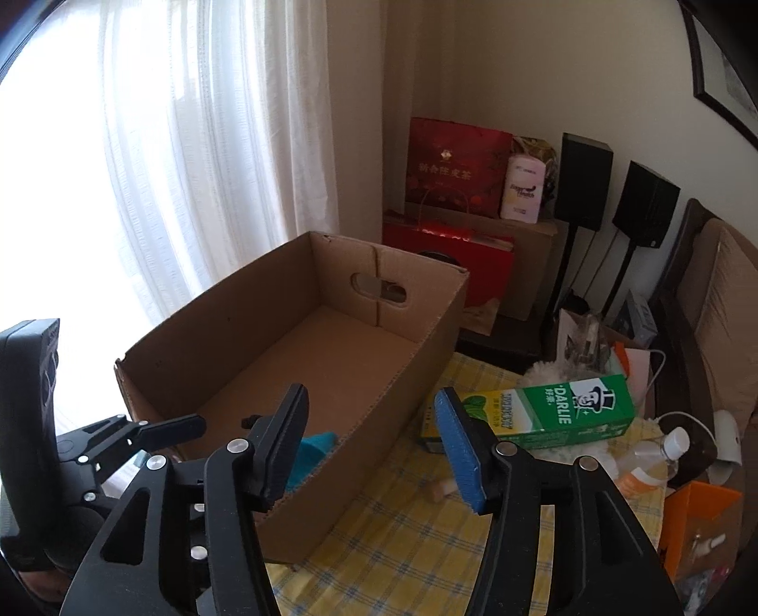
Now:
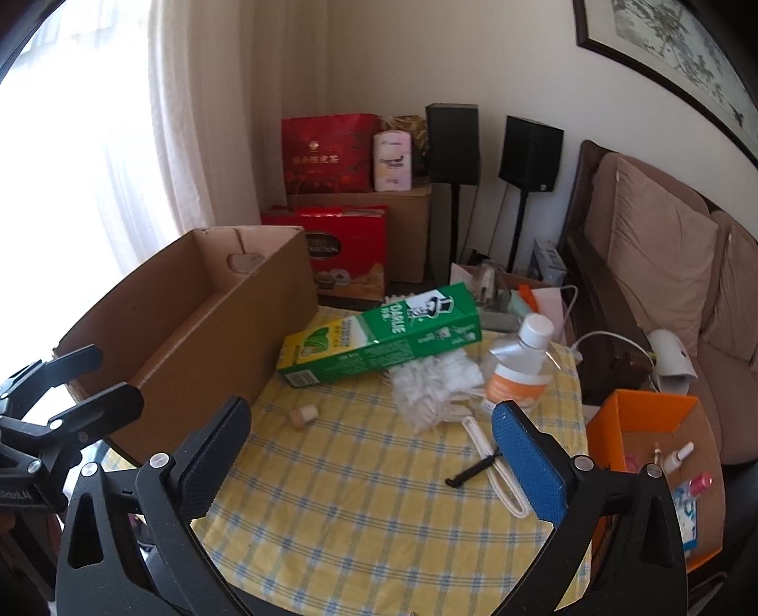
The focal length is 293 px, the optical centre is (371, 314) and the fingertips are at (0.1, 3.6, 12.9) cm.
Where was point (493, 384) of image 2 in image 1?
[624, 480]
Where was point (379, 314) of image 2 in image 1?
[544, 395]
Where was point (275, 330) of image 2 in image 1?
[421, 387]
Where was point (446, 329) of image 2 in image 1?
[606, 426]
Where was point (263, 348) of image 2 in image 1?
[406, 408]
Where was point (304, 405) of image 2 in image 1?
[444, 477]
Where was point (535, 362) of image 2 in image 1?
[664, 468]
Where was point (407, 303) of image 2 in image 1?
[571, 387]
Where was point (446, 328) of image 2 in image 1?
[605, 425]
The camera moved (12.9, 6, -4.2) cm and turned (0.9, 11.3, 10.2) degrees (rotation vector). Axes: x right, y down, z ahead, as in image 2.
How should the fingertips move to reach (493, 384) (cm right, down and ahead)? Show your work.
Same point in image 1: (624, 480)
Lens distortion: too large to triangulate
Depth by eye ≈ 26.7 cm
Right of the camera ≈ 12.2 cm
Down from the camera ≈ 6.9 cm
Offset = (right, down, depth) - fingertips = (12.2, 6.9, 26.7) - (0.1, 3.6, 12.9) = (12.1, 3.3, 13.8) cm
Between the fingers? no
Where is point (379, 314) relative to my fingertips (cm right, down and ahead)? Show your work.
Same point in image 1: (544, 395)
Lens distortion: too large to triangulate
Depth by eye ≈ 33.0 cm
Right of the camera = (x - centre x) · depth / focal length = (379 - 371) · 33.0 / 293 = 0.9 cm
Down from the camera = (y - centre y) · depth / focal length = (314 - 314) · 33.0 / 293 = 0.0 cm
Offset = (right, down, depth) - fingertips = (0.9, 0.0, 33.0) - (0.1, 3.6, 12.9) = (0.8, -3.6, 20.1) cm
Between the fingers? no
